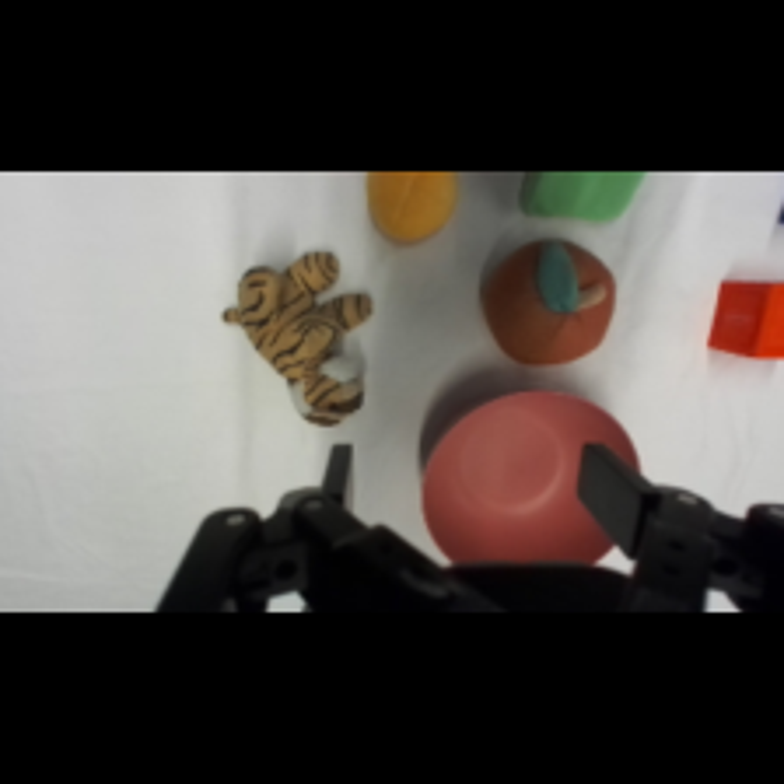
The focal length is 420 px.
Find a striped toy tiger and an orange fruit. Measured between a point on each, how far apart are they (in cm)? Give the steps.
Striped toy tiger: pixel (302, 334), depth ≈ 30.6 cm
Orange fruit: pixel (411, 204), depth ≈ 29.1 cm
Gap in the image plane ≈ 11.7 cm
Depth gap = 30.6 − 29.1 = 1.5 cm
Total distance = √(gap in the image plane² + depth gap²) = √(11.7² + 1.5²) = 11.8 cm
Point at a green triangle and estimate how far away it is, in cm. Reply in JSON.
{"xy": [579, 194], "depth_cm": 31.1}
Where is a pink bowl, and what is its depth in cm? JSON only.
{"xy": [509, 516], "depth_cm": 41.4}
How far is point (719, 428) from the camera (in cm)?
39.3
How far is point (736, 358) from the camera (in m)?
0.374
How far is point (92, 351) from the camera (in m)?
0.380
